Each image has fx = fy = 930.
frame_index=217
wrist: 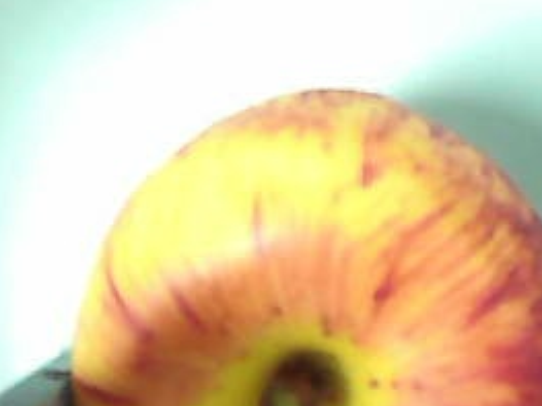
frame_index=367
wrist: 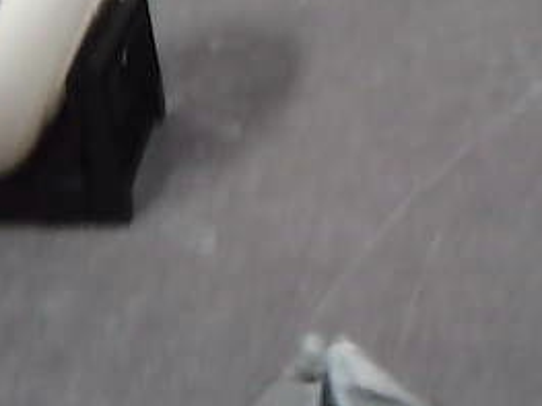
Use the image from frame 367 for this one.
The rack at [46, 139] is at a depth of 17 inches.
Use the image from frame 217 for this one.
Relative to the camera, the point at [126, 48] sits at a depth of 7 inches.
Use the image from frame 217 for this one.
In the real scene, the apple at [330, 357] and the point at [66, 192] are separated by 4 inches, point to point.
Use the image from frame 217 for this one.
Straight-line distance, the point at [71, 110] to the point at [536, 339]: 4 inches.
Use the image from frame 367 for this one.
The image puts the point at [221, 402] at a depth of 13 inches.
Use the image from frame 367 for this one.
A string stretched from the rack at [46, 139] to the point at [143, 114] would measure 3 inches.
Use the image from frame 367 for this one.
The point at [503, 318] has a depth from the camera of 14 inches.
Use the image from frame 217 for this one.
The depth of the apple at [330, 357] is 4 inches.
